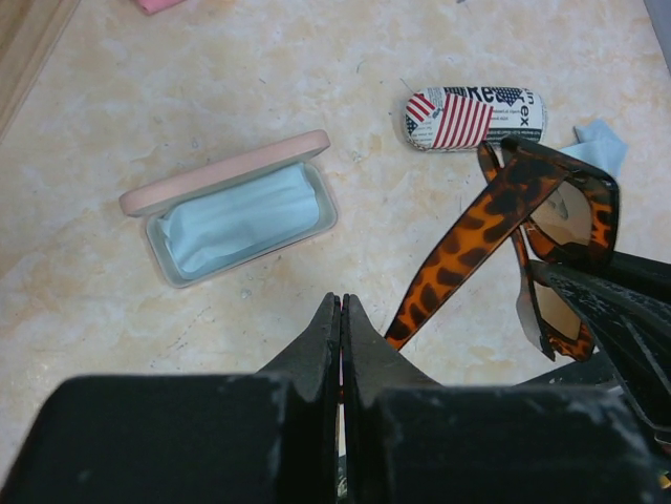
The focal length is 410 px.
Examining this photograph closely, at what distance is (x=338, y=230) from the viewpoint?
396mm

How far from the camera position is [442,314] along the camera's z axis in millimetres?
409

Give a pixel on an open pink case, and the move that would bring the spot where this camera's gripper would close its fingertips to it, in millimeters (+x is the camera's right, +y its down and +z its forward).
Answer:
(225, 173), offset (-84, -76, 146)

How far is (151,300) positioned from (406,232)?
0.801 feet

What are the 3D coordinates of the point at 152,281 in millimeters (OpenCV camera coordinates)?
(-162, 25, 352)

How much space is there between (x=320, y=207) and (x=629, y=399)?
0.928ft

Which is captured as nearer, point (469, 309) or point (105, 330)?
point (105, 330)

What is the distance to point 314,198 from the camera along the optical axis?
388mm

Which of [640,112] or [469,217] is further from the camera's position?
[640,112]

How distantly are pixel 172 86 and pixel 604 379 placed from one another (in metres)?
0.546

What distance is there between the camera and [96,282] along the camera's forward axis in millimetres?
341

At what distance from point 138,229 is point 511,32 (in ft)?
1.518

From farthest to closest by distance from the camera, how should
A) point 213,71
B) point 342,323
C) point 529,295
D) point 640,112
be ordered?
point 640,112
point 213,71
point 529,295
point 342,323

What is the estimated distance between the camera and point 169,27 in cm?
38.5

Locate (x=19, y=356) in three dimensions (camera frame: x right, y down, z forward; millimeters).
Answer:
(-255, 82, 321)

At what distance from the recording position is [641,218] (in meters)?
0.483

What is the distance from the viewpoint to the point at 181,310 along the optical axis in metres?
0.354

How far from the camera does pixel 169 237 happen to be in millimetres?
340
